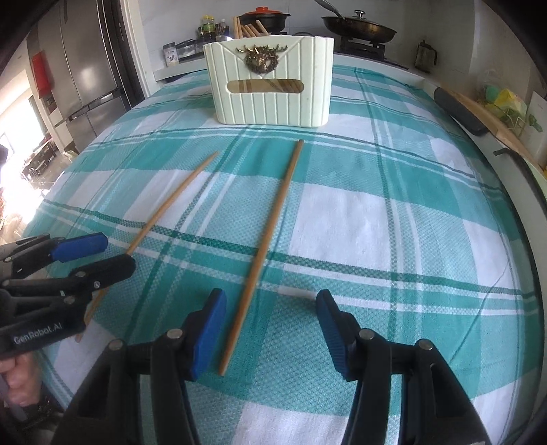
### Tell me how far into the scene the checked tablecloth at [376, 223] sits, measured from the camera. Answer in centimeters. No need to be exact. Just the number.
16

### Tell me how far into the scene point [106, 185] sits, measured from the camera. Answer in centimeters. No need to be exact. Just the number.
21

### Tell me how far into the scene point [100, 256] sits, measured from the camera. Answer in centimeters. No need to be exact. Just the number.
15

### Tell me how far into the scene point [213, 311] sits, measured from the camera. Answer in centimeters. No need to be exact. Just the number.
9

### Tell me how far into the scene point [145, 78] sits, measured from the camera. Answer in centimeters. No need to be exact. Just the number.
56

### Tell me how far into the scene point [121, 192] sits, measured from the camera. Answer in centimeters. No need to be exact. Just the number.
20

